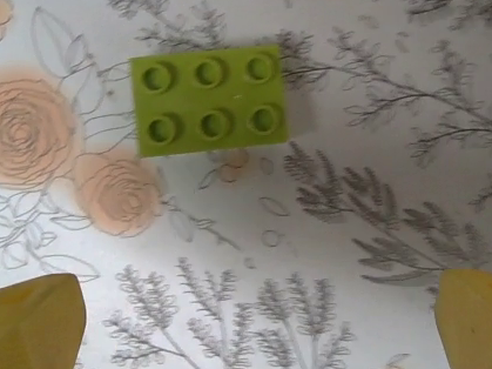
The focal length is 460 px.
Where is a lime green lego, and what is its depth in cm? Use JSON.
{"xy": [213, 100], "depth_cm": 14.3}
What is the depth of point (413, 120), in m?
0.169
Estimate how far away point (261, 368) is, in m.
0.163
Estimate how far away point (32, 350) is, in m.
0.074
